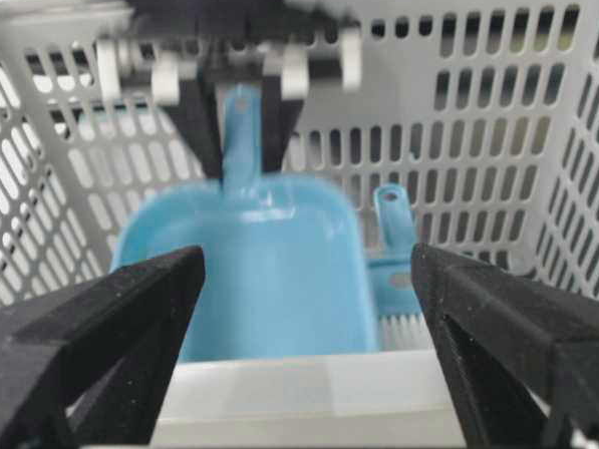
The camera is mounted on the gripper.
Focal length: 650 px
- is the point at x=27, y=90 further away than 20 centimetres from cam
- yes
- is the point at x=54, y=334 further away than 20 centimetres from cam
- no
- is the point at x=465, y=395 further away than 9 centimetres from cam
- yes
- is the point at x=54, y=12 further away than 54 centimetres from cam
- no
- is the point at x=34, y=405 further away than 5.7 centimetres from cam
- yes
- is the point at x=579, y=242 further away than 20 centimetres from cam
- yes
